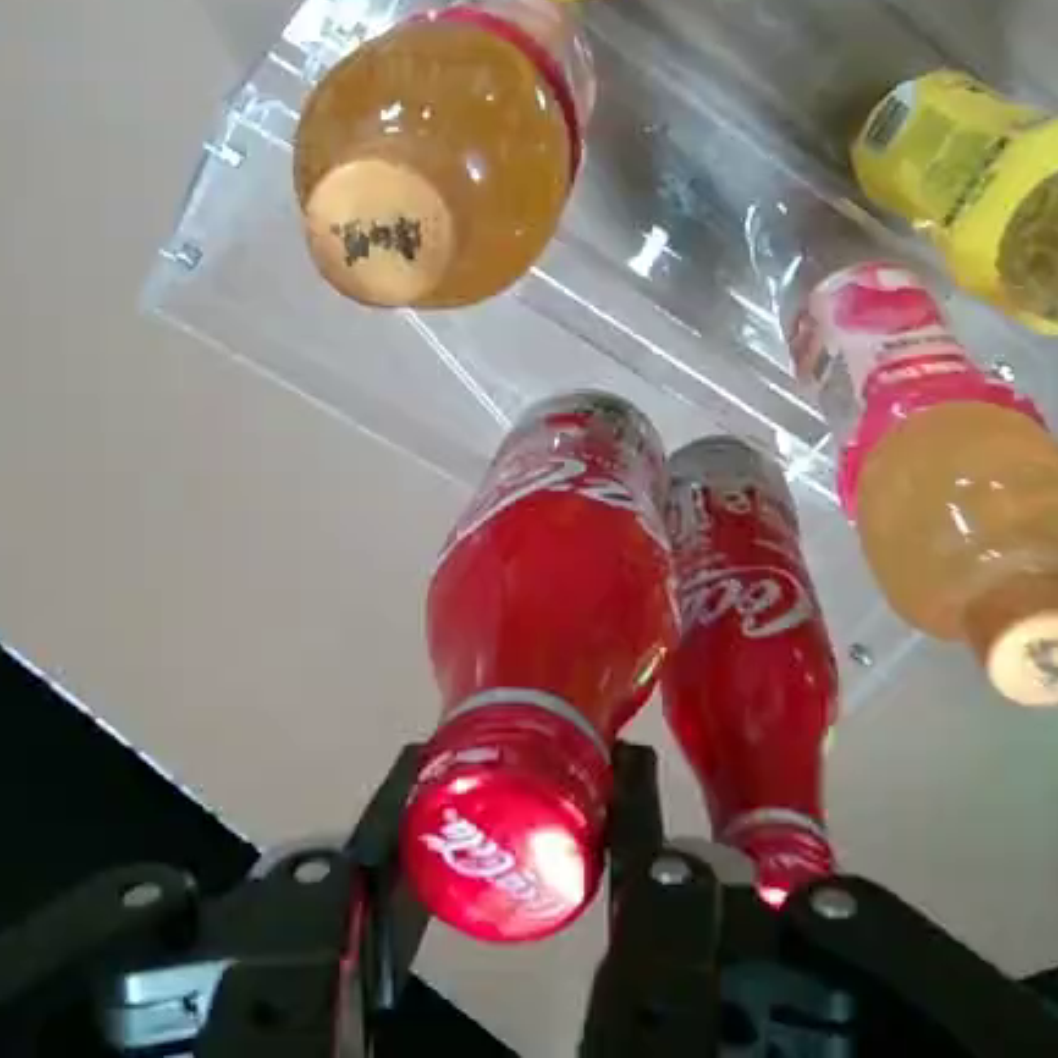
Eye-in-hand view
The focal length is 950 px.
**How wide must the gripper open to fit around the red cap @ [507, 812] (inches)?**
Approximately 1.0 inches.

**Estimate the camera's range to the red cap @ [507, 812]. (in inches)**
Somewhere near 4.8 inches.

